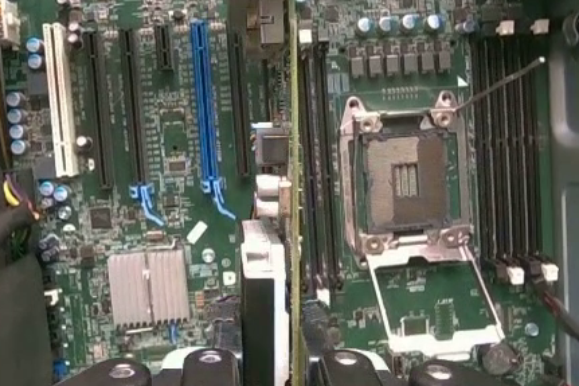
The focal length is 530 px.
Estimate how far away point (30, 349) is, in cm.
26.7
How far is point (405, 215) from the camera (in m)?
0.32
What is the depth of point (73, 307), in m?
0.32
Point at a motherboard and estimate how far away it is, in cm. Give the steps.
Location: (147, 127)
Opposite edges: (33, 173), (548, 140)
Size in the image = √((548 − 33)² + (173 − 140)²) = 516 px
True size ≈ 30.9 cm
Depth = focal length × true size / size in the image = 530 × 30.9 / 516 = 31.7 cm
